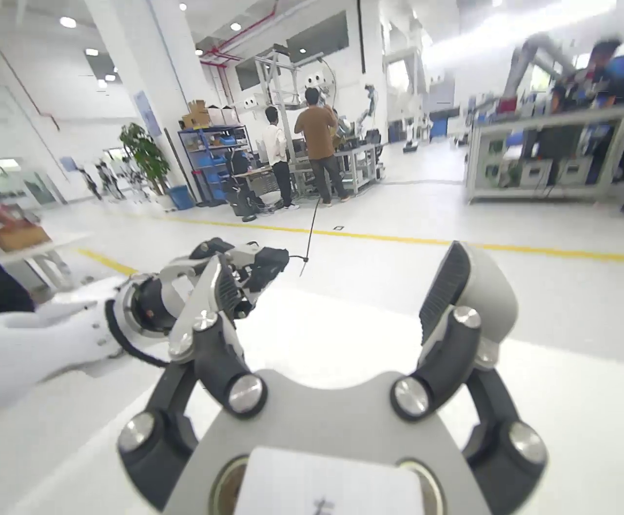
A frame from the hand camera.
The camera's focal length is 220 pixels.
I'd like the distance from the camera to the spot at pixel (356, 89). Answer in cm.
Looks like 534.2 cm.
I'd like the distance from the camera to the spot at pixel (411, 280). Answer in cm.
I'd say 166.0 cm.
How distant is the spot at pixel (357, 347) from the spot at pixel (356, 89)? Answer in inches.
Looks like 248.8 in.
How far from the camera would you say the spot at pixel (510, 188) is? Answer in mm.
Looks like 2576 mm.
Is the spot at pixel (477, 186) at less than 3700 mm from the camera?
yes
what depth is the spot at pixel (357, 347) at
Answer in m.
Roughly 0.467 m from the viewpoint.
